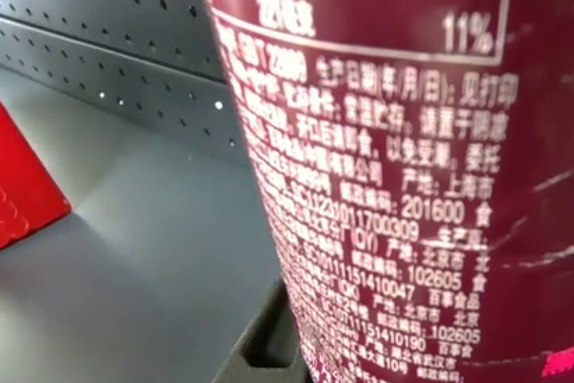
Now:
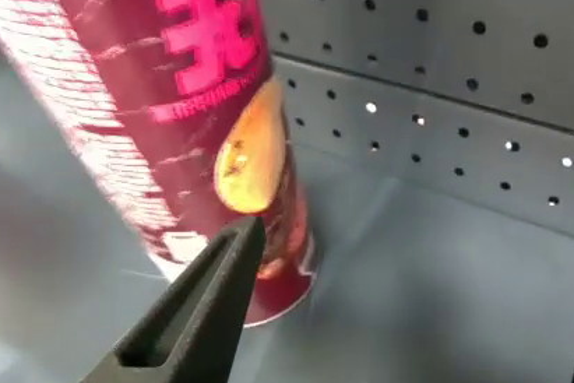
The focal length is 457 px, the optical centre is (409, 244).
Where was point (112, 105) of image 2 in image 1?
[464, 349]
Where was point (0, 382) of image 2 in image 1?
out of view
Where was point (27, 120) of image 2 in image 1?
[160, 210]
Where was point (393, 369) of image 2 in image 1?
out of view
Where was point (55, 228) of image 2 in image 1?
[181, 359]
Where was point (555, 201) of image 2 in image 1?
out of view
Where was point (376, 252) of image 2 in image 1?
out of view
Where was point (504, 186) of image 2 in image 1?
out of view
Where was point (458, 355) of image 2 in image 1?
out of view
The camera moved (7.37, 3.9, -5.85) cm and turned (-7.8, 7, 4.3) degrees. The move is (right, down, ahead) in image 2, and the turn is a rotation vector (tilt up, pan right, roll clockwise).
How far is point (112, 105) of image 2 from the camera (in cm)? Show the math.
Match in image 1: (464, 349)
Lens distortion: small
Corrected for the turn = (464, 349) rotated by (7.8, -7, -4.3) degrees = (412, 282)
Parallax in x = 412 - 112 = 300 px
Pixels from centre = 412 - 409 = 3 px
Depth = (focal length · move right - pixels from centre · move ahead) / parallax = (457 · 7.37 - 3 · (-5.85)) / 300 = (3368.09 - (-17.55)) / 300 = 3385.64 / 300 = 11.3 cm
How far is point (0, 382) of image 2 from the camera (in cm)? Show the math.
Match in image 1: out of view, so can't triangulate
Depth ≈ 19.1 cm
